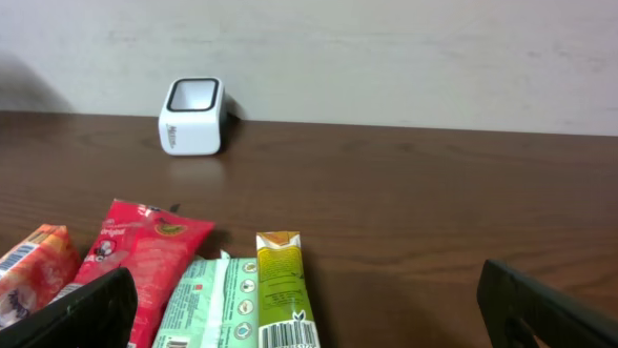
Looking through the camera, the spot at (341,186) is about 17.5 inches away.
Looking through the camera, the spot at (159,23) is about 22.0 inches away.
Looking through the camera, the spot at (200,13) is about 21.4 inches away.
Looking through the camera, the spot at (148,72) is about 23.8 inches away.
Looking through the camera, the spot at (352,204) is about 16.2 inches away.
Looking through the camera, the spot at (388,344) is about 10.2 inches away.
